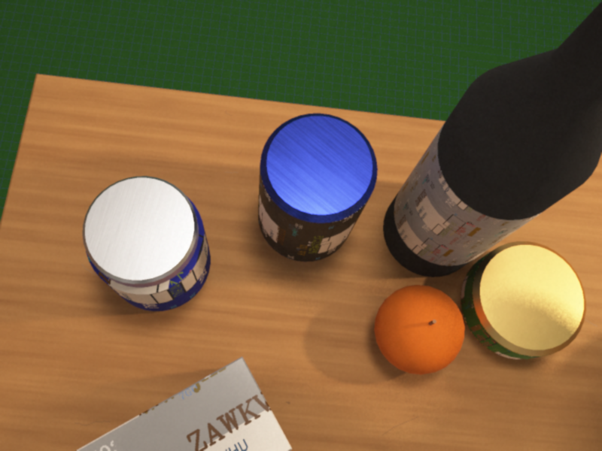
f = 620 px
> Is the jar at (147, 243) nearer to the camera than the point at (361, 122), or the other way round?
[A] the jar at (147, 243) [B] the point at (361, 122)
A
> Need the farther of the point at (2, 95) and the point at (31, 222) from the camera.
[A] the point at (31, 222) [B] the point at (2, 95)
B
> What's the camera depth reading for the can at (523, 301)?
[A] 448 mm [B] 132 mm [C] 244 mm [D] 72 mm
A
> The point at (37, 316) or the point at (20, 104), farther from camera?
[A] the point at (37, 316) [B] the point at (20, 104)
B
